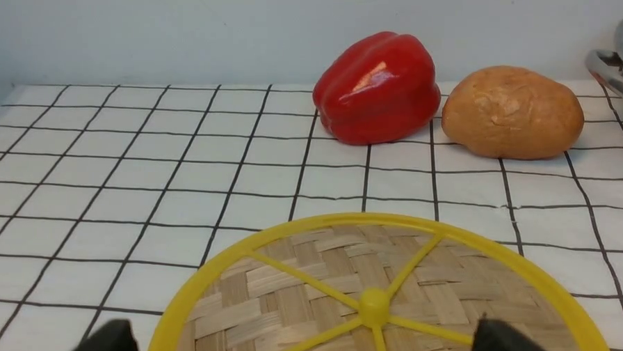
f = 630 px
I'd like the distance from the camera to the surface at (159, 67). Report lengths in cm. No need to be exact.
57cm

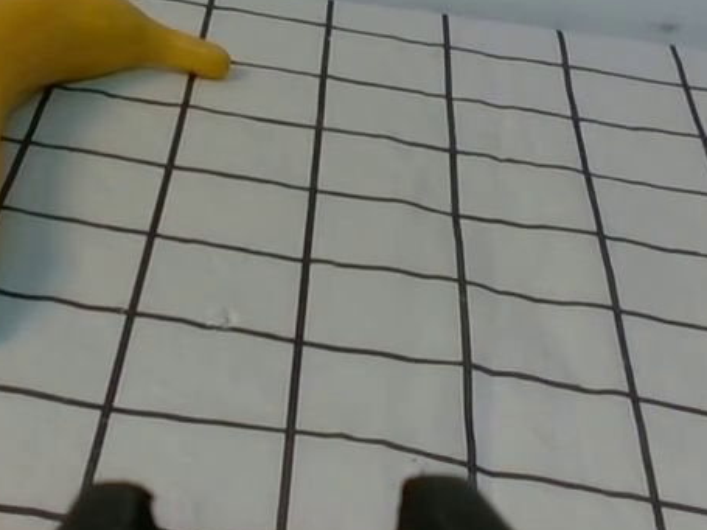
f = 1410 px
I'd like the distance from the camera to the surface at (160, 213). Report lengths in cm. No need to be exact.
44cm

